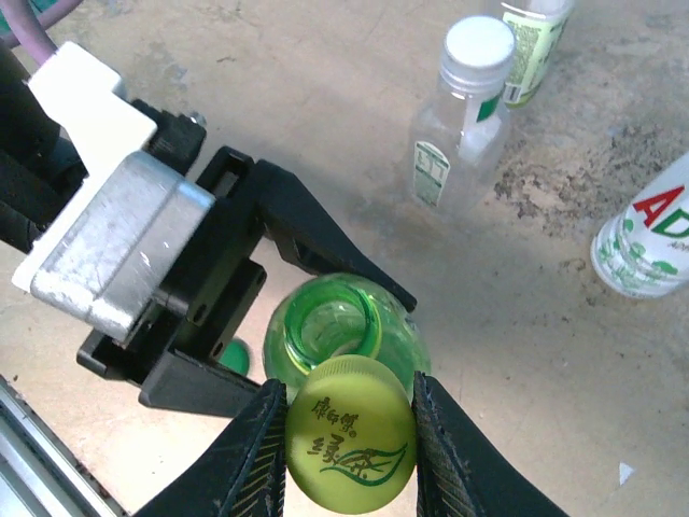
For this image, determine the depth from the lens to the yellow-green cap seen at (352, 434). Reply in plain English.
Roughly 0.09 m from the viewpoint.
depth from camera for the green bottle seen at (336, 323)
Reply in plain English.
Around 0.14 m.
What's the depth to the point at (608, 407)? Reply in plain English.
It's 0.30 m away.
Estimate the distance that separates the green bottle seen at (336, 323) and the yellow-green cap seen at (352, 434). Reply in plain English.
Around 0.05 m, point to point.
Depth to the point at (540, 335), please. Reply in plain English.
Estimated at 0.32 m.
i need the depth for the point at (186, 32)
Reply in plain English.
0.49 m or so.
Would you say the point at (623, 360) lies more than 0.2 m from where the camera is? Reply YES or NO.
YES
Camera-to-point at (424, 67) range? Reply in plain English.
That's 0.43 m.
